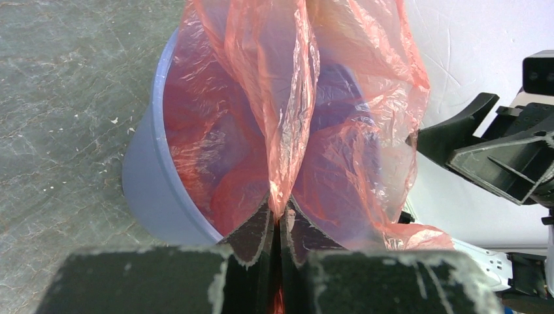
Operator: Does the surface at (539, 166) sit beyond the 50 cm mark from the camera? Yes or no?
Robot: no
Operator: Is the surface at (142, 279) less than 6 cm out from the lens? Yes or no?
Robot: yes
Operator: For my depth test, please say which of the surface at (130, 184) and the surface at (121, 84) is the farther object.
Robot: the surface at (121, 84)
Operator: Is the surface at (99, 84) further away from the camera than the surface at (493, 238)? Yes or no?
Robot: no
Operator: Please tell me the depth of the surface at (471, 140) as seen from the camera.
Robot: 31.9 cm
Operator: Please estimate how far the surface at (121, 84) lies from the surface at (471, 140).
Robot: 48.2 cm
